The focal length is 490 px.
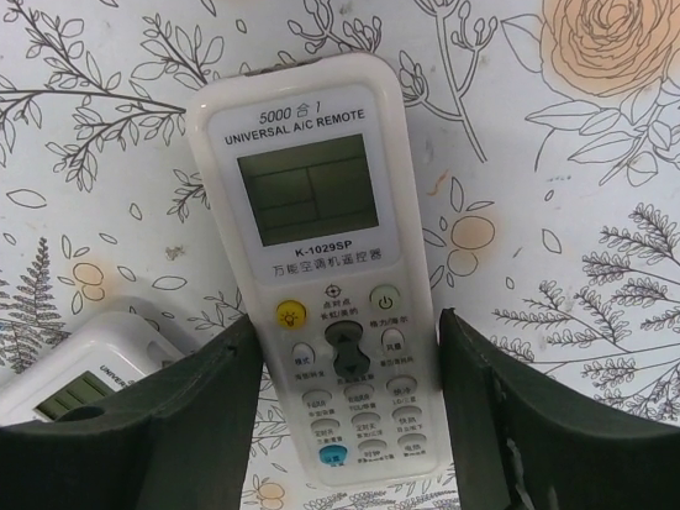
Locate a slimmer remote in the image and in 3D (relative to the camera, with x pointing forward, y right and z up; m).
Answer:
(320, 206), at (0.116, -0.005, 0.011)

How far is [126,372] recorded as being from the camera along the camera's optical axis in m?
0.140

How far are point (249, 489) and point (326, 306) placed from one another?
10.8 centimetres

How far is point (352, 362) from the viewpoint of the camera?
0.133 m

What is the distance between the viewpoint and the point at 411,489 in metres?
0.190

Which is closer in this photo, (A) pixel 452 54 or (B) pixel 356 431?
(A) pixel 452 54

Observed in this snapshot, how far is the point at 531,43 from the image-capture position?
0.391 feet

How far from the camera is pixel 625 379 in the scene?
0.165 meters

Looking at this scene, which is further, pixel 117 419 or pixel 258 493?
pixel 258 493

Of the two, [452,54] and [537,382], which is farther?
[452,54]

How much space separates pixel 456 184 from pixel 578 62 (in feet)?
0.141

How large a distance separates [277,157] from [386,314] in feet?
0.162

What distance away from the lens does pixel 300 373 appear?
13.7 cm

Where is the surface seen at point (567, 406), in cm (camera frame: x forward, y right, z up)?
(7.7, 3.7, -2.5)

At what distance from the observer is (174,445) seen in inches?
2.92

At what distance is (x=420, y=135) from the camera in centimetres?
13.0

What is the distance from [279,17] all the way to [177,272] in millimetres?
78

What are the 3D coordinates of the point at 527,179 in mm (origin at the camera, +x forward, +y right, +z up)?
(134, 53, 21)
